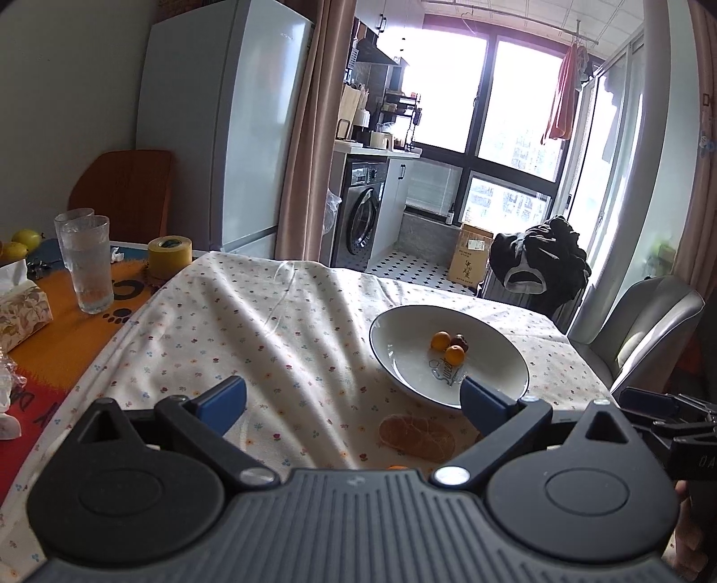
1. Which has the lower depth value, the spot at (317, 388) or the grey chair located at (636, 327)?
The spot at (317, 388).
2. Which is at less depth: the spot at (158, 220) or the yellow tape roll located at (169, 258)?
The yellow tape roll located at (169, 258).
3. how about the spot at (125, 182), is it farther than 200 centimetres from the camera
(yes/no)
No.
4. What is the distance between the camera and the spot at (187, 123)? (in cm)
89.2 centimetres.
5. closer to camera: the spot at (599, 420) or the spot at (589, 226)?
The spot at (599, 420).
6. Camera distance of the spot at (609, 137)? (in cm)
146.5 centimetres.
7. Let me check the distance from the grey chair located at (636, 327) to the yellow tape roll located at (169, 258). (in cm)
145.2 centimetres.
8. How long would a straight line from the spot at (317, 388) to the spot at (599, 420) be? (in cm)
30.2 centimetres.
